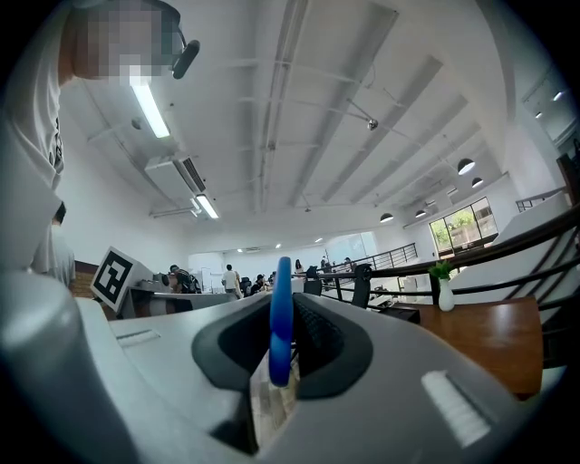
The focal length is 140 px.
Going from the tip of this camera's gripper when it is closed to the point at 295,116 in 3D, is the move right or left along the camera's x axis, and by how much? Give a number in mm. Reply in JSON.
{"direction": "right", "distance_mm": 172}

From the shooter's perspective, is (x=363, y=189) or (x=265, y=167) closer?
(x=265, y=167)

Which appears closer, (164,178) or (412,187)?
(164,178)

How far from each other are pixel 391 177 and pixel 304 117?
399.9 centimetres

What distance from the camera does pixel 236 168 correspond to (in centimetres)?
293.1

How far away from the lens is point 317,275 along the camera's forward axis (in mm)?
1889

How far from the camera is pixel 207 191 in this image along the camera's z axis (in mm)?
3350

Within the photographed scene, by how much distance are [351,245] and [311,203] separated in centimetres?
301.4

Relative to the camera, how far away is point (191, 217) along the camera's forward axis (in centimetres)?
436.4

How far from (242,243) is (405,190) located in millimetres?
7160

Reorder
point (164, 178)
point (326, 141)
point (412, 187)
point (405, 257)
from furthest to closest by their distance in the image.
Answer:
point (405, 257), point (412, 187), point (326, 141), point (164, 178)

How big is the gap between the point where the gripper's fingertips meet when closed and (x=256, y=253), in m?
5.833

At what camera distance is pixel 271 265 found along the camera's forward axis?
18.644 ft

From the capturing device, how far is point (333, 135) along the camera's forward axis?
7.859 ft

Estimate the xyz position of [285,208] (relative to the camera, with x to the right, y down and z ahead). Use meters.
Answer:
(-0.071, -0.728, 5.351)

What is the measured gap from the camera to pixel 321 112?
208.2 cm

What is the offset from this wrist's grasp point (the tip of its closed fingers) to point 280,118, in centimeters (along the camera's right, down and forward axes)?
(-9.4, -181.2, 176.5)

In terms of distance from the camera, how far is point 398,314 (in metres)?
0.591

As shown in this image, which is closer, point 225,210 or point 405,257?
point 225,210

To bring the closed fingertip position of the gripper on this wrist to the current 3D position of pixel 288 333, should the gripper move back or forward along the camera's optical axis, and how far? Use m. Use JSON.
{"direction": "back", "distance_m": 0.030}

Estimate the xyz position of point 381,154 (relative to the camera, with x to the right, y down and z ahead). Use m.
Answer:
(2.772, -2.145, 3.296)

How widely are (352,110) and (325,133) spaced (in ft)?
2.369

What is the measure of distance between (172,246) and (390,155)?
7.407 m

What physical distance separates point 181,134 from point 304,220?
4.671 meters

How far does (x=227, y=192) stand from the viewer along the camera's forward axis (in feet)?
12.117

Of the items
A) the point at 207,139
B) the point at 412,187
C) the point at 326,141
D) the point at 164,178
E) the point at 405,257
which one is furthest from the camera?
the point at 405,257

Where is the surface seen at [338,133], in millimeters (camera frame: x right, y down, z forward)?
(1155, -2095, 2616)
